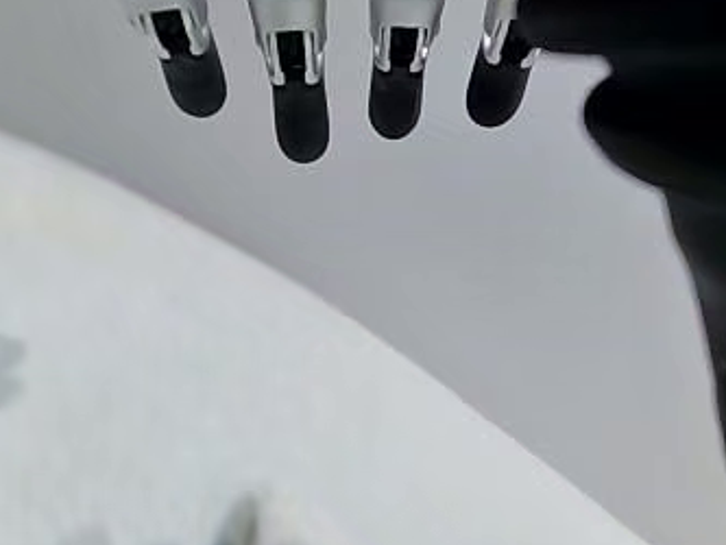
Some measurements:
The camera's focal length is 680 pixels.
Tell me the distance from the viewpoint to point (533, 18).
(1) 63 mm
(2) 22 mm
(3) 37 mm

(1) 63 mm

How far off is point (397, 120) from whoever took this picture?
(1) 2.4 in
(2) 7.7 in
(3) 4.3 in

(2) 7.7 in

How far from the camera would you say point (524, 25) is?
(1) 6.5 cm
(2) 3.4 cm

(1) 6.5 cm

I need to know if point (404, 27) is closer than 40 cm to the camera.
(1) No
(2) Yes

(2) Yes

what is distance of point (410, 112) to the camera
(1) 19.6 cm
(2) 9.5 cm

(1) 19.6 cm

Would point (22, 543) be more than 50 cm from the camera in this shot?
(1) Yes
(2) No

(2) No

